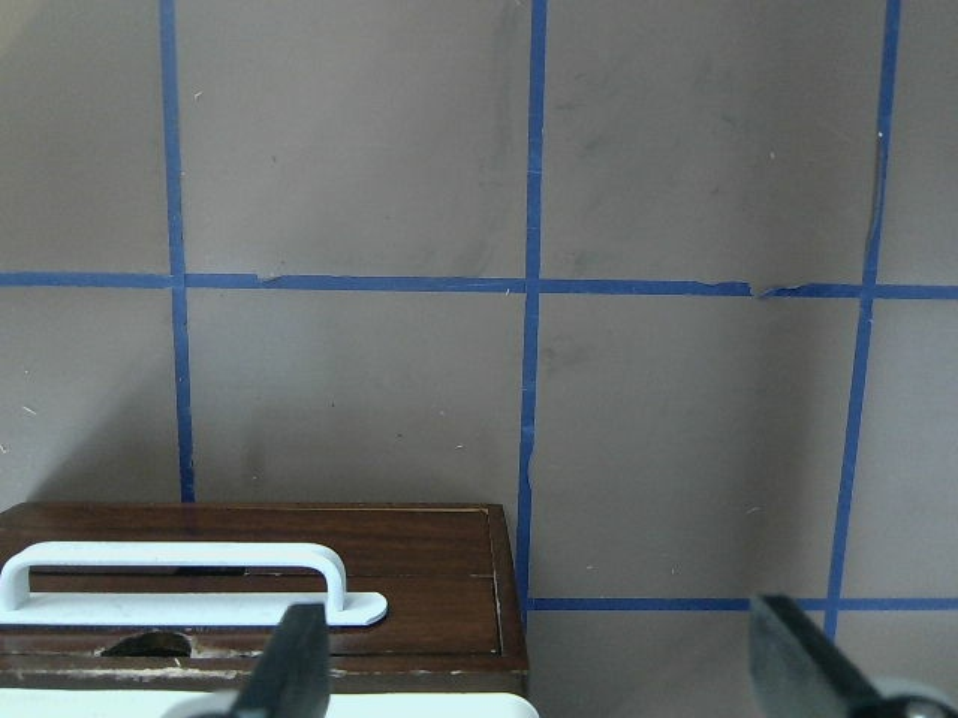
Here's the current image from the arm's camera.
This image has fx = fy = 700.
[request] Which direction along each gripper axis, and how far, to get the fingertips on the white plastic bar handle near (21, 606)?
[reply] 0.243 meters to the left; 0.083 meters down; 0.174 meters forward
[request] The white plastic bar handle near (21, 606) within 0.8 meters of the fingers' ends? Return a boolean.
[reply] True
